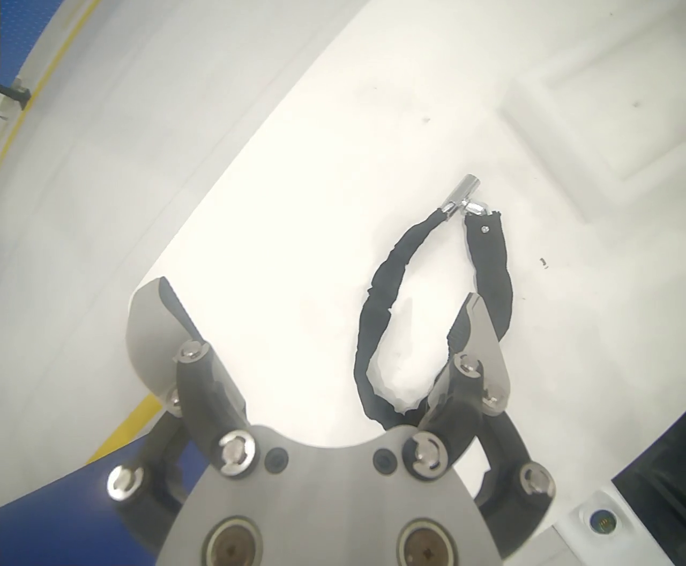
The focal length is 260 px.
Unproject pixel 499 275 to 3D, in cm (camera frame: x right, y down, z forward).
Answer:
(17.1, -0.8, 26.0)

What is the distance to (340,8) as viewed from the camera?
1052 millimetres

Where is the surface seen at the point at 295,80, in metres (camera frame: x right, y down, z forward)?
(-0.167, -0.890, 1.093)

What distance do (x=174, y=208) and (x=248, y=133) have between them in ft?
1.682

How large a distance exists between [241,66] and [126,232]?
3.362 feet

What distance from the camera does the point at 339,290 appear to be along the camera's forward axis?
12.77 inches

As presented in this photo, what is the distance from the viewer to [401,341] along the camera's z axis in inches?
11.80

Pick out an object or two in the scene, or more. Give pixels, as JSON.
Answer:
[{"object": "chain lock", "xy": [490, 262]}]

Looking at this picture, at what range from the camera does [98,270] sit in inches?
53.45

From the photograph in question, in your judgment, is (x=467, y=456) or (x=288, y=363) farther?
(x=288, y=363)

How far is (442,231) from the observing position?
0.961ft

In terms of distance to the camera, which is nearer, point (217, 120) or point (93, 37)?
point (217, 120)

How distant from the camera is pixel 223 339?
0.370 m

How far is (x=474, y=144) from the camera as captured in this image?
0.941 feet

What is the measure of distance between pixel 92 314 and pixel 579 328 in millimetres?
1928

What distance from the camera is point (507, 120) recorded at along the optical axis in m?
0.278

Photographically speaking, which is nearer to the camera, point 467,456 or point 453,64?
point 467,456

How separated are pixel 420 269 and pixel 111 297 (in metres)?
1.636
